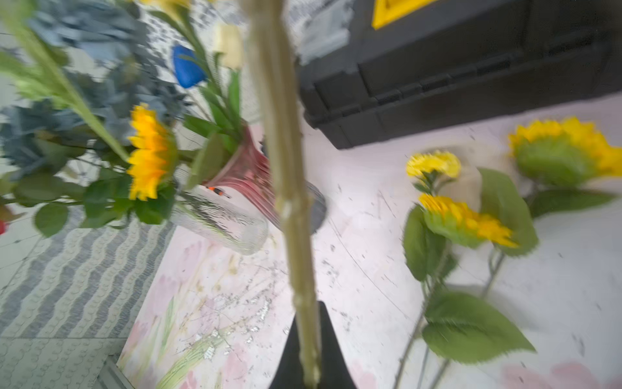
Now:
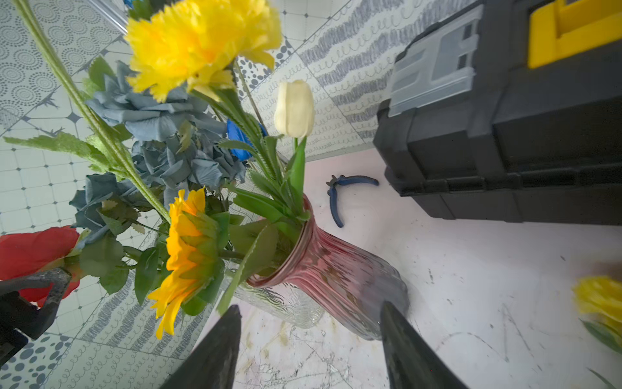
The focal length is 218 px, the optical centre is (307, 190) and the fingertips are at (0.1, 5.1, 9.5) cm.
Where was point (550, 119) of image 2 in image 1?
[383, 58]
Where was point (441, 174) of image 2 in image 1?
[336, 106]
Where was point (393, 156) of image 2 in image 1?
[306, 96]
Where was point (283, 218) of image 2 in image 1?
[225, 131]
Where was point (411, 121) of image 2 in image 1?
[314, 66]
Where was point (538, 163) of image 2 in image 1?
[384, 89]
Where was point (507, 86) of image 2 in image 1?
[363, 39]
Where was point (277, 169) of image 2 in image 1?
[219, 87]
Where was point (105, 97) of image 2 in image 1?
[51, 16]
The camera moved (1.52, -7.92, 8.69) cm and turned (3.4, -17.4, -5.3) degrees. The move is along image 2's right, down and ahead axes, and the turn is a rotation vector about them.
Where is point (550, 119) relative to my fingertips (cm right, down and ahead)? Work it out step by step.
Match in image 1: (383, 58)
Lens distortion: small
With the camera's turn undone = (383, 58) rotated by (-3.4, 17.4, 5.3) degrees = (478, 65)
Shift in x = 478 - 550 = -72 px
Pixels from centre = 478 - 307 = 171 px
Depth = (focal length * move right - pixels from centre * move ahead) / shift = (218 * 1.52 - 171 * 8.69) / (-72) = (331.36 - 1485.99) / (-72) = -1154.63 / (-72) = 16.0 cm
Right of the camera ≈ 17.9 cm
Down from the camera ≈ -4.9 cm
Offset = (right, down, depth) - fingertips = (17.9, -4.9, 16.0) - (0.1, 5.1, 9.5) = (17.8, -10.0, 6.5) cm
Would closing now pinch that exact spot? no
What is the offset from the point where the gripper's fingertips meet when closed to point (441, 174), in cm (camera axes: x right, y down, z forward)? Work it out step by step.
Match in image 1: (336, 106)
Lens distortion: small, but non-square pixels can throw off triangulation
Estimated depth ≈ 23.9 cm
Right of the camera ≈ 14.7 cm
Down from the camera ≈ -1.6 cm
Offset = (right, down, depth) - fingertips = (14.7, -1.6, 23.9) - (0.1, 5.1, 9.5) = (14.6, -6.7, 14.4) cm
Would closing now pinch that exact spot? no
